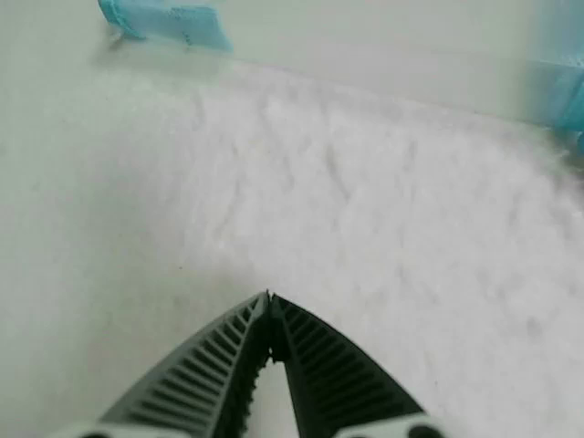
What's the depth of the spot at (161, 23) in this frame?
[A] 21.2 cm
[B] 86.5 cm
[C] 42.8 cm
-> [A] 21.2 cm
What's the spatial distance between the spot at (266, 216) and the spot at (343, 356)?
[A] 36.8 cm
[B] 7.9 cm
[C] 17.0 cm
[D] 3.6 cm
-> [B] 7.9 cm
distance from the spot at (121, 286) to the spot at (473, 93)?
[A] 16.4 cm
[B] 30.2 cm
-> [A] 16.4 cm
